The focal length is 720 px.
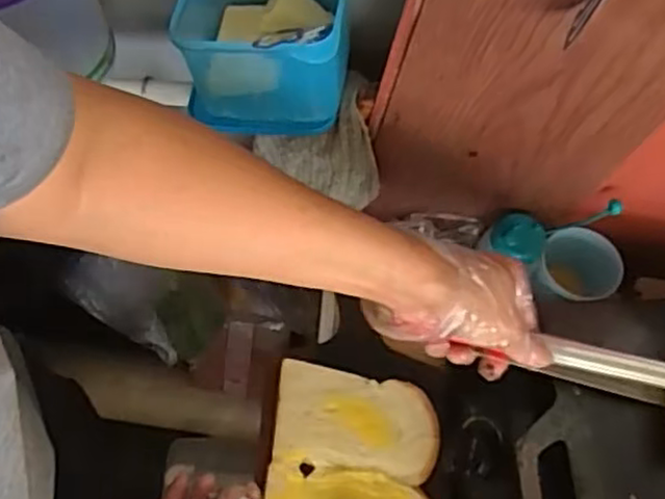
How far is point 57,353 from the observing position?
113.3 centimetres

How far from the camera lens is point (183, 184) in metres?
0.427

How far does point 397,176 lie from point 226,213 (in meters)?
0.257

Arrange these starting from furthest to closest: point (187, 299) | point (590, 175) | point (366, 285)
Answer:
point (187, 299)
point (590, 175)
point (366, 285)

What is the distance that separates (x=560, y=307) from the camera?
0.650 metres

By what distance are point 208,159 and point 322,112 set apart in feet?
0.534

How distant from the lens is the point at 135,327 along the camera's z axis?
905 millimetres

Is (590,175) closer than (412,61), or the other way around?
(412,61)

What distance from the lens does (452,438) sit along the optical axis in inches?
26.12

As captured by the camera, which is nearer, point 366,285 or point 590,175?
point 366,285

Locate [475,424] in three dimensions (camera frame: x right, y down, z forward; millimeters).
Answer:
(126, 154, 666)

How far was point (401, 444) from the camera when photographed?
688mm

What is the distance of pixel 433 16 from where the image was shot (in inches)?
18.29

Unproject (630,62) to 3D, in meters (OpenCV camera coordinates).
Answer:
(0.197, -0.126, 0.479)

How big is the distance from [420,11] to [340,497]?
1.426ft

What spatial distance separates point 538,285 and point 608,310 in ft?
0.221

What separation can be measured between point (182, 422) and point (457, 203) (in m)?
0.703

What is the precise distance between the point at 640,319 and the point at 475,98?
265 mm

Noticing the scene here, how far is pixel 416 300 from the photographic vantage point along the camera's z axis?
0.498 m

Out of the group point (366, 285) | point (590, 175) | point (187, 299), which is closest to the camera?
point (366, 285)

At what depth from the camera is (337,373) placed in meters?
0.707

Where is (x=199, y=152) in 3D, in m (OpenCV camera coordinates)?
(-0.081, -0.060, 0.429)
